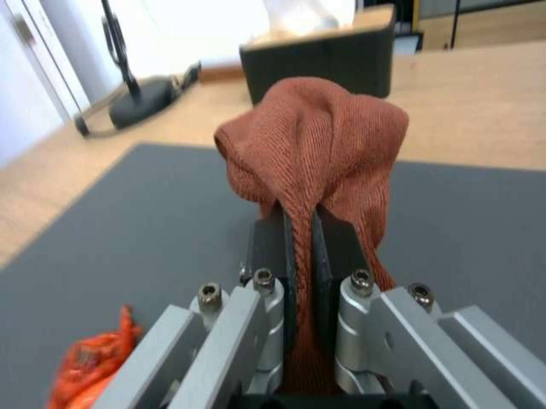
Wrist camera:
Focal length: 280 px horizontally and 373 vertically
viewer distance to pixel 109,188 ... 0.406 m
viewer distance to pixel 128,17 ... 0.695 m
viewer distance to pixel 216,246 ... 0.279 m
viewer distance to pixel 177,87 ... 0.595 m
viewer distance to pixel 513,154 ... 0.271 m
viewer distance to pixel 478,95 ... 0.349 m
